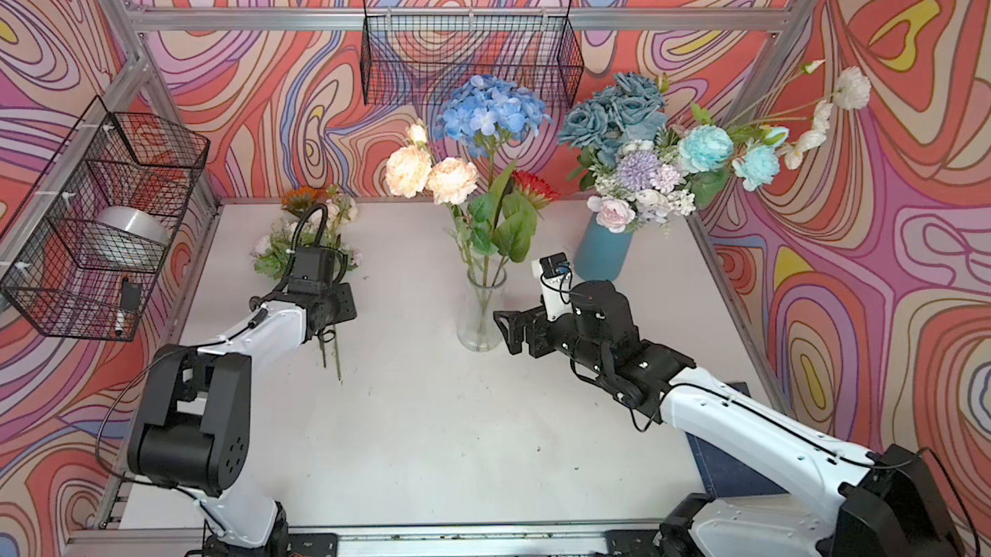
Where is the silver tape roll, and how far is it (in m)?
(134, 236), 0.706 m
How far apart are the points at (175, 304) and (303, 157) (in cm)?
43.1
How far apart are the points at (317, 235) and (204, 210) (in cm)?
55.0
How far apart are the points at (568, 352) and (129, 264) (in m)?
0.657
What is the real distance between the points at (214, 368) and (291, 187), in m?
0.789
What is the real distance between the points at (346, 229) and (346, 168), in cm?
15.5
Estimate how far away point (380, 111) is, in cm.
110.3
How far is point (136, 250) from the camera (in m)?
0.732
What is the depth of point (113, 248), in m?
0.732
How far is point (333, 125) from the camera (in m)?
1.128
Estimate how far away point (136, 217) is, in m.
0.755
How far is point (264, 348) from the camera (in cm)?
57.3
